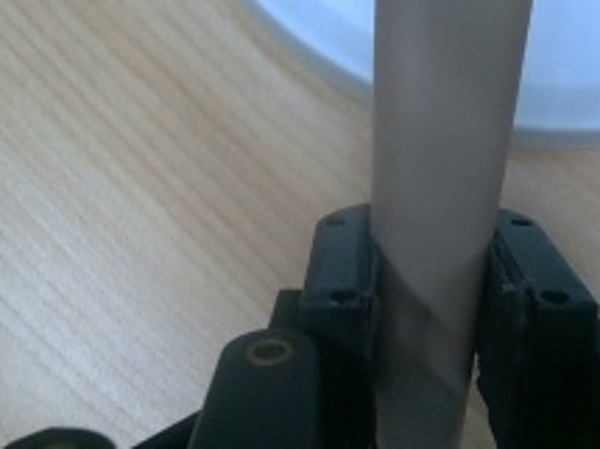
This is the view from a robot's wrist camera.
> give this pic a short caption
gripper holding a smooth rod
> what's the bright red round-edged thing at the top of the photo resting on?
it's not red, it's a pale bluish white, and it looks to be on a light wood-grain surface.
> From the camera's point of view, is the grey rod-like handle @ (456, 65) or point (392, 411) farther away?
Point (392, 411)
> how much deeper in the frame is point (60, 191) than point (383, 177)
8.2cm
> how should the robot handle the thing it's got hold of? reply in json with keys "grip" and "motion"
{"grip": "keep the jaws closed firmly on both sides without squeezing too hard", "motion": "move slowly and steadily so it doesn't slip or twist"}
